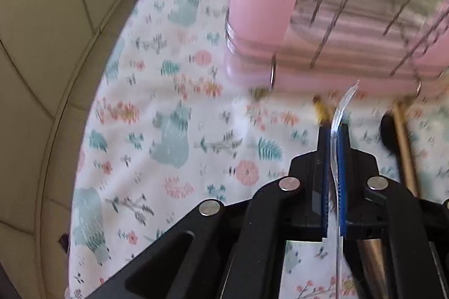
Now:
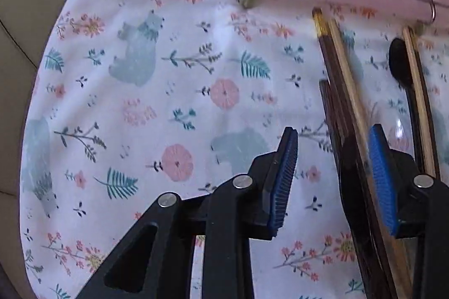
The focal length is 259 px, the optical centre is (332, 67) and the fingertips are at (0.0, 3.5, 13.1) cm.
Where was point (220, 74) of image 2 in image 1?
[242, 157]
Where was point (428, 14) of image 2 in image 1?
[414, 89]
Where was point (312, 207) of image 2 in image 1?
[319, 255]
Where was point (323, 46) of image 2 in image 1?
[323, 129]
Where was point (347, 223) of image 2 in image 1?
[347, 266]
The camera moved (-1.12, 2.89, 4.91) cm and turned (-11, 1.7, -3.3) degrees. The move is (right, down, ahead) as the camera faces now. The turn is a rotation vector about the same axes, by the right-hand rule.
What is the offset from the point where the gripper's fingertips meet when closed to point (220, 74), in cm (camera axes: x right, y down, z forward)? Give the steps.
Match in image 1: (242, 157)
Lens distortion: too large to triangulate
Estimated depth ≈ 17.0 cm
Right of the camera ≈ -7.9 cm
Down from the camera ≈ 0.5 cm
From the fingertips = (right, down, depth) - fingertips = (-7.9, 0.5, 17.0) - (0.0, 3.5, 13.1) = (-7.9, -3.0, 3.9) cm
Between the fingers? no
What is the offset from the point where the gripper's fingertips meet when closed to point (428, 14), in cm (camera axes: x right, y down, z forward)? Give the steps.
Match in image 1: (414, 89)
Lens distortion: too large to triangulate
Estimated depth ≈ 25.6 cm
Right of the camera ≈ 10.1 cm
Down from the camera ≈ -5.5 cm
From the fingertips = (right, down, depth) - fingertips = (10.1, -5.5, 25.6) - (0.0, 3.5, 13.1) = (10.1, -9.0, 12.5) cm
Between the fingers? no
